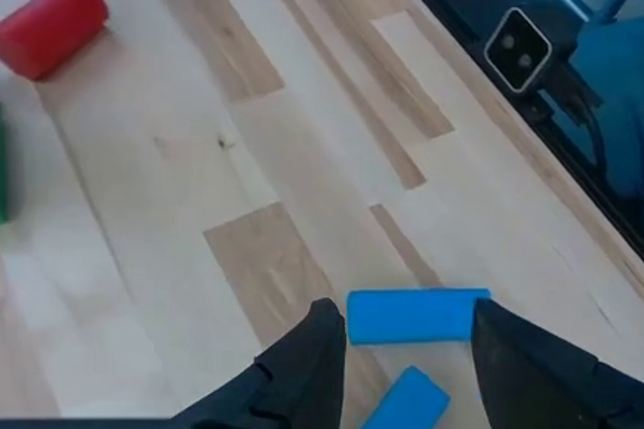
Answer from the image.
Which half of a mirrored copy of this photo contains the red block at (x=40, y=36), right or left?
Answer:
right
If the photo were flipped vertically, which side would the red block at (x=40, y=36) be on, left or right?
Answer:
left
